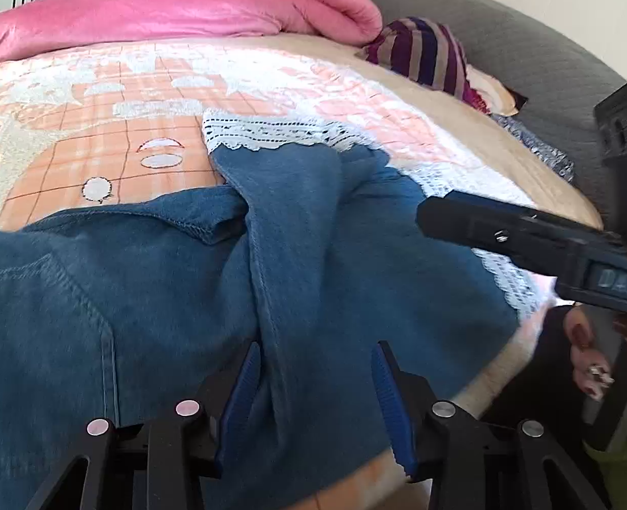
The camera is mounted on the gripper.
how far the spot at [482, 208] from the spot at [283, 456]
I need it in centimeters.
Close to 13.5 centimeters.
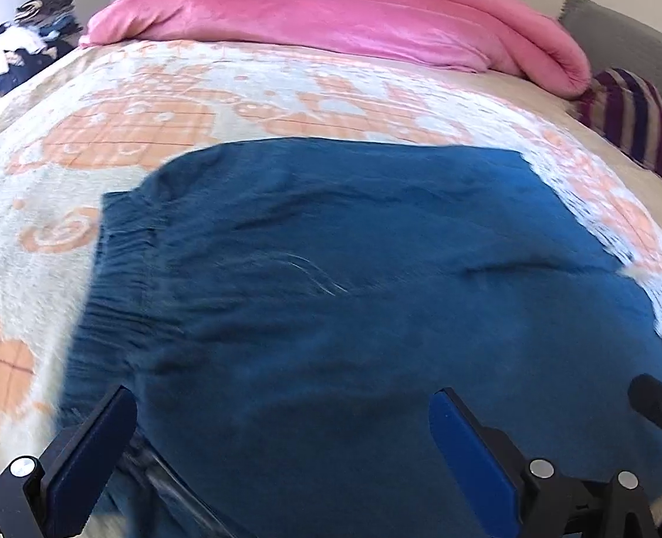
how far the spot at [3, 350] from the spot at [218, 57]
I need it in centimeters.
Close to 58.7 centimeters.
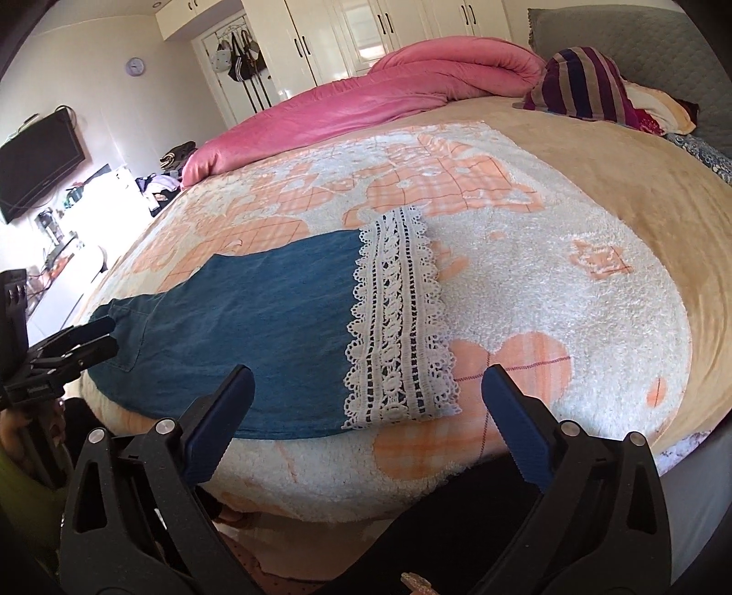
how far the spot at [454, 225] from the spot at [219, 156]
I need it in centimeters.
Close to 100.5 centimeters.
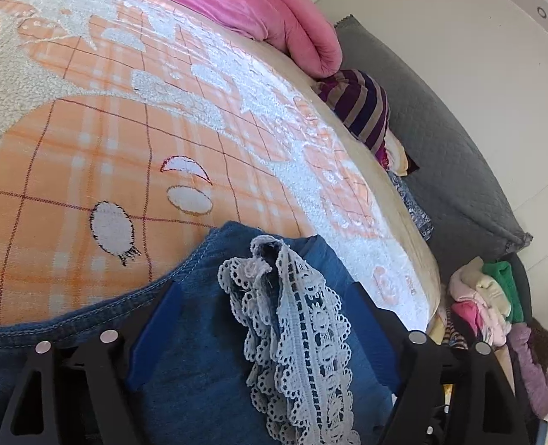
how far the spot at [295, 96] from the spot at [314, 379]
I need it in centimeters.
Close to 56.3 centimeters.
